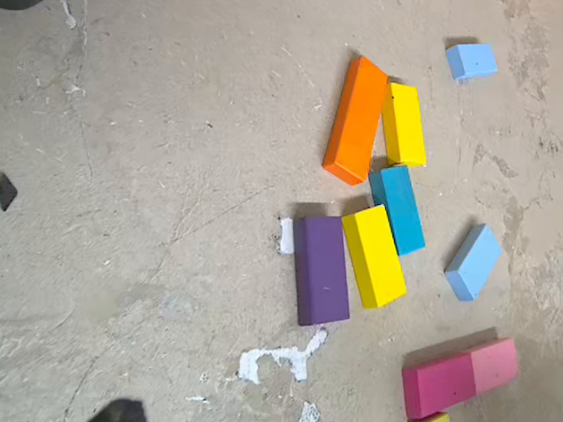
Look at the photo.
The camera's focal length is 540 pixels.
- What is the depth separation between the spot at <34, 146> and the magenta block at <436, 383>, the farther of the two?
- 98 millimeters, approximately.
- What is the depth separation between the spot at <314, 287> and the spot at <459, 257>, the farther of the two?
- 90 millimeters, approximately.
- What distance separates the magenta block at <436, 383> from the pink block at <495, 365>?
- ~71 millimeters
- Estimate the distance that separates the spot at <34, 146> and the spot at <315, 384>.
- It's about 194 millimeters.
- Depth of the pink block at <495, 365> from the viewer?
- The depth is 420 millimeters.
